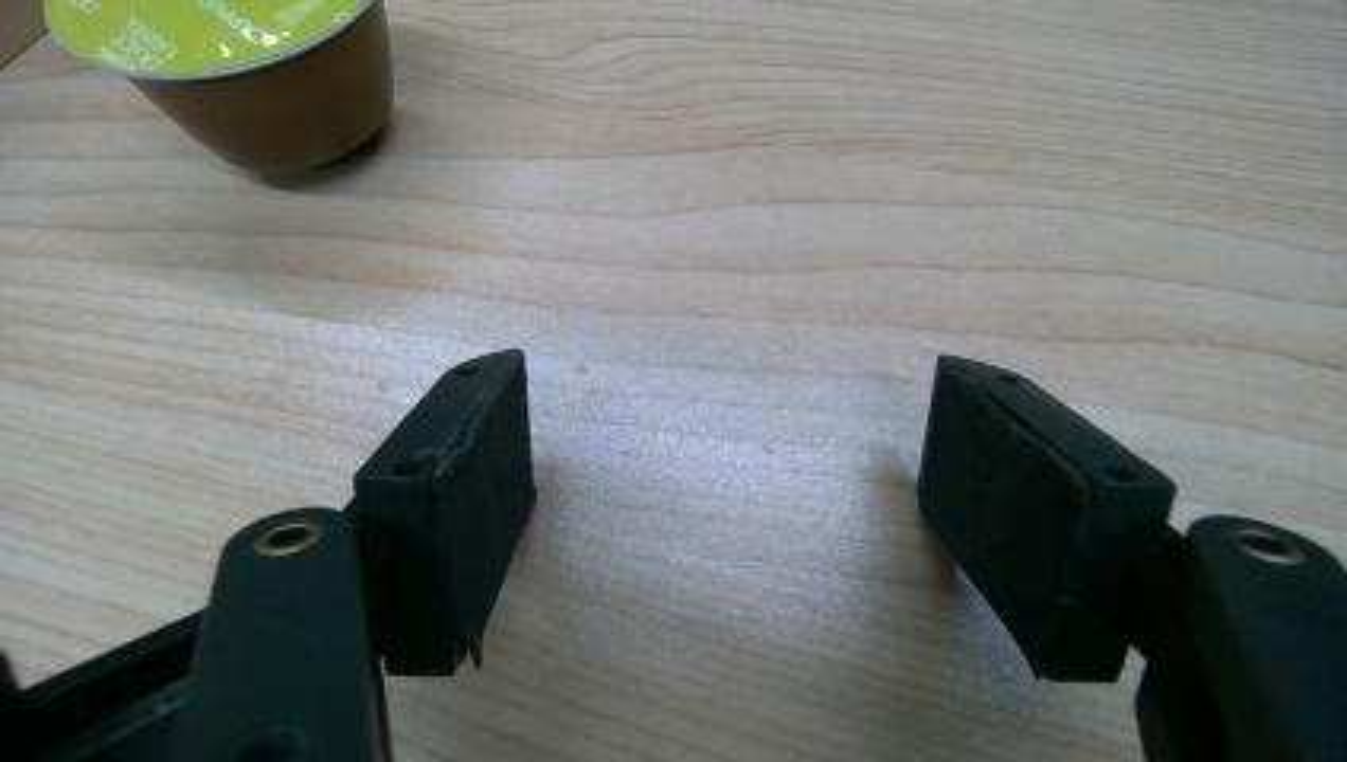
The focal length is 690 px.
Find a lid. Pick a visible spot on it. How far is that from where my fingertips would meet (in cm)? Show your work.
Where the fingertips would meet: pixel (727, 420), depth: about 11.2 cm
Lid: pixel (147, 39), depth: about 10.3 cm
Forward = object depth - fingertip depth = 10.3 - 11.2 = -0.9 cm
Right of the fingertips: about -8.8 cm
Down from the fingertips: about -5.8 cm
Distance = sqrt(forward^2 + right^2 + down^2) = sqrt((-0.9)^2 + (-8.8)^2 + (-5.8)^2) = 10.6 cm
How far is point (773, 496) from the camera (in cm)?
10.7
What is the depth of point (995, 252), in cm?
13.1
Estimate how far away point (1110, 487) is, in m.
0.062
